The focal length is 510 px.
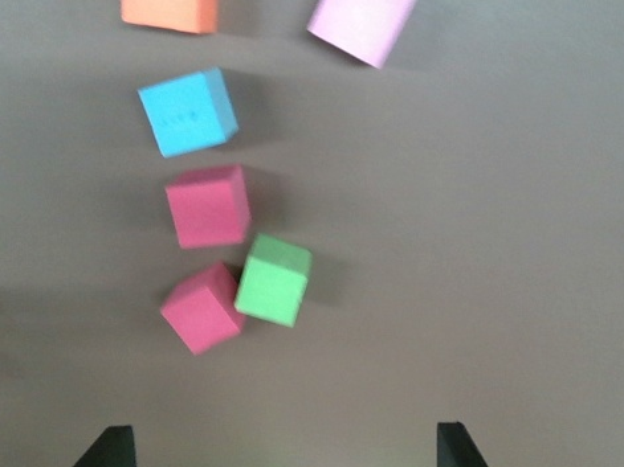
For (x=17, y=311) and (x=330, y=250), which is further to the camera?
(x=17, y=311)

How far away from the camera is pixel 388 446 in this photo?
63.8cm

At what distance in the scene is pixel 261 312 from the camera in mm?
511

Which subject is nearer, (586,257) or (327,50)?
(327,50)

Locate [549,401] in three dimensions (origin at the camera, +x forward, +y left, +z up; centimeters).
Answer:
(59.3, -28.0, -19.9)

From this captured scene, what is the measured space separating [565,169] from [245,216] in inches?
12.31

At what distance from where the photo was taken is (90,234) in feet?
1.823

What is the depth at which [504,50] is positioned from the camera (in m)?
0.453

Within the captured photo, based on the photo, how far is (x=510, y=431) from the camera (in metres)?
0.614

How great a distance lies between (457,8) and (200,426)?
1.825 feet

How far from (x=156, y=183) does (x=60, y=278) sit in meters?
0.170

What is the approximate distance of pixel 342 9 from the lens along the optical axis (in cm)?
40.3

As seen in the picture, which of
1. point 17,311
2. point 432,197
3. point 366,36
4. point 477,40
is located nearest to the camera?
point 366,36

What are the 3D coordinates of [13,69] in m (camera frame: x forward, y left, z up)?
(0.494, 0.284, 0.157)

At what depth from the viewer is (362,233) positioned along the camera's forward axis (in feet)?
1.740

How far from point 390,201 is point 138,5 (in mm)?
282

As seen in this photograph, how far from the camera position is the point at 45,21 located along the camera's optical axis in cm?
47.5

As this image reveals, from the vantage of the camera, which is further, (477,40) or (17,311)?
(17,311)

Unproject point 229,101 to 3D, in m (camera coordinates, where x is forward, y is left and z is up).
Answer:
(0.489, 0.077, 0.125)

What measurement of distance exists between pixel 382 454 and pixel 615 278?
34.8 cm

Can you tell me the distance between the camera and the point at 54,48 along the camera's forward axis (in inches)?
19.03

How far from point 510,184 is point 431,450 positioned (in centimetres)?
35.2

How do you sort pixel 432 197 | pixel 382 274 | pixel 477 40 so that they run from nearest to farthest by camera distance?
pixel 477 40 < pixel 432 197 < pixel 382 274
